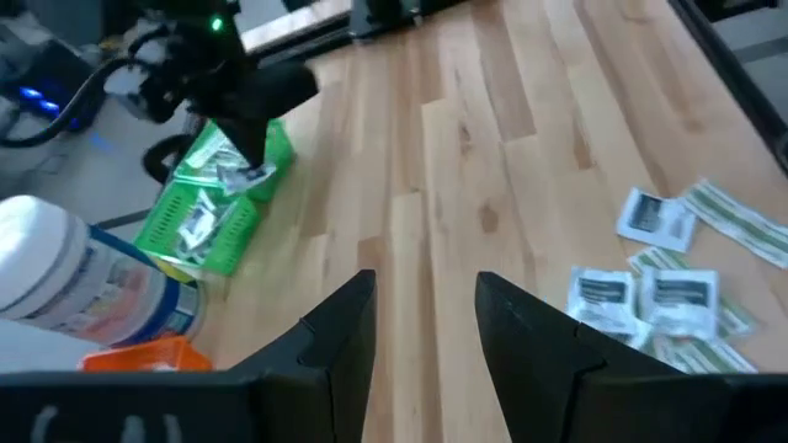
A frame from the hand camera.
Aiming the end effector at the orange bin at (168, 355) requires, in the camera image, a move down.
Ignoring sideways offset, the square white packet at (655, 223) is ahead of the fingertips along the gripper's pointing direction by 235 mm.
To be level with the green-and-white strip at (720, 211), the gripper must still advance 225 mm.
